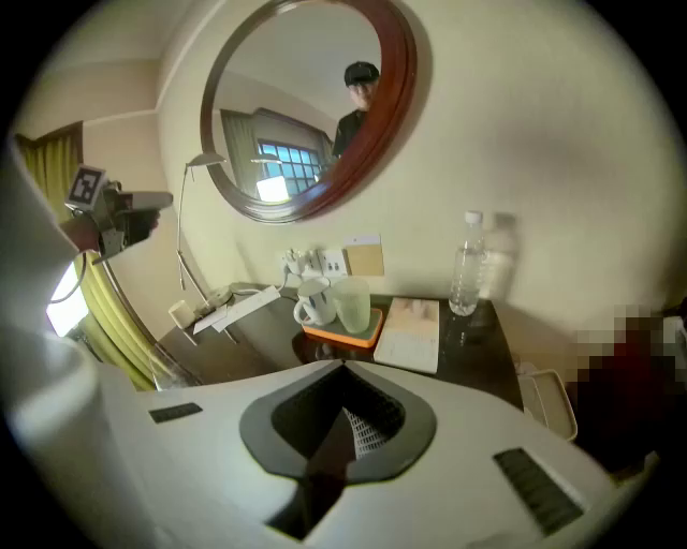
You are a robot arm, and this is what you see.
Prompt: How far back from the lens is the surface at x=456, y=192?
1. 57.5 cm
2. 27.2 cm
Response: 2

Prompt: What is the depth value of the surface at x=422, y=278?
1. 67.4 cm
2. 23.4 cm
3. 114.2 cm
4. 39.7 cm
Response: 4

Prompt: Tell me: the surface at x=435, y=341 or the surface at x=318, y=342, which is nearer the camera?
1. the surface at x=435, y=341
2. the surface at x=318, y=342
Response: 1

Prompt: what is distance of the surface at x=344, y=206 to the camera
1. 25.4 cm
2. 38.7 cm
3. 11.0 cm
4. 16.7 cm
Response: 2

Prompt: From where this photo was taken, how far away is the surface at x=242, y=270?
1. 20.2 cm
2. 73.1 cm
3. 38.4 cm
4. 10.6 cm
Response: 2

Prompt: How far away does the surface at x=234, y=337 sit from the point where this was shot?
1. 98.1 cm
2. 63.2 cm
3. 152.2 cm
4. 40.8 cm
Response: 4

